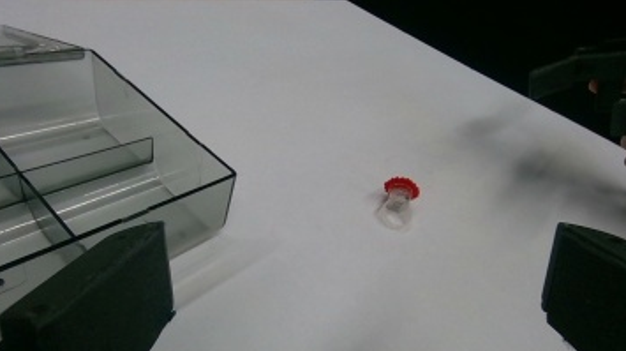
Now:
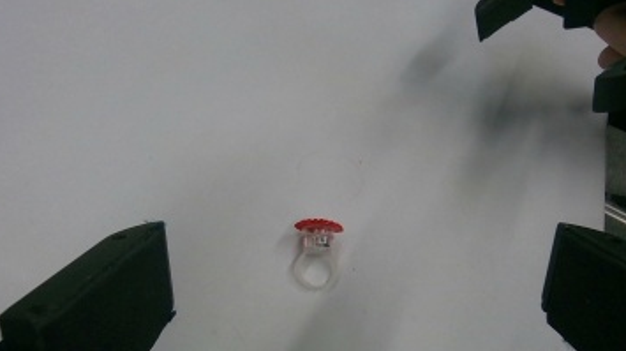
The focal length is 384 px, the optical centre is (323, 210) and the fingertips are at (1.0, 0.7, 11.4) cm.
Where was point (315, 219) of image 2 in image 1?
[403, 178]
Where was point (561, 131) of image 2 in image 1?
[587, 199]
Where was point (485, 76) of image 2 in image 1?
[527, 149]
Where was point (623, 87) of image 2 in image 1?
out of view
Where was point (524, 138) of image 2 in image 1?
[552, 192]
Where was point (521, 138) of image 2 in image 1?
[549, 191]
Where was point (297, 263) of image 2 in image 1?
[380, 211]
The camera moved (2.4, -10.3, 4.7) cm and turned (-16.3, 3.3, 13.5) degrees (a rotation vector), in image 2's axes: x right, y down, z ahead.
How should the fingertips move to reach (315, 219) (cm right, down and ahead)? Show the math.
Same point in image 1: (403, 178)
Lens distortion: small
Corrected for the turn = (403, 178) rotated by (16.3, -3.3, -13.5) degrees = (362, 47)
Shift in y = 47 - 219 = -172 px
Pixels from centre = 47 - 210 = -163 px
Depth = (focal length · move down - pixels from centre · move ahead) / shift = (384 · (-10.3) - (-163) · 4.7) / (-172) = (-3955.2 - (-766.1)) / (-172) = -3189.1 / (-172) = 18.5 cm
Right of the camera = (x - centre x) · depth / focal length = (315 - 323) · 18.5 / 384 = -0.4 cm
Down from the camera = (y - centre y) · depth / focal length = (219 - 210) · 18.5 / 384 = 0.4 cm
Offset = (right, down, depth) - fingertips = (-0.4, 0.4, 18.5) - (1.0, 0.7, 11.4) = (-1.4, -0.3, 7.1) cm
Between the fingers? no
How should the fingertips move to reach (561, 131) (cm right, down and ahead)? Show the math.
Same point in image 1: (587, 199)
Lens distortion: small
Corrected for the turn = (587, 199) rotated by (16.3, -3.3, -13.5) degrees = (550, 26)
Shift in y = 26 - 131 = -105 px
Pixels from centre = 26 - 210 = -184 px
Depth = (focal length · move down - pixels from centre · move ahead) / shift = (384 · (-10.3) - (-184) · 4.7) / (-105) = (-3955.2 - (-864.8)) / (-105) = -3090.4 / (-105) = 29.4 cm
Right of the camera ≈ 18.4 cm
Down from the camera ≈ -6.1 cm
Offset = (right, down, depth) - fingertips = (18.4, -6.1, 29.4) - (1.0, 0.7, 11.4) = (17.4, -6.8, 18.0) cm
Between the fingers? no
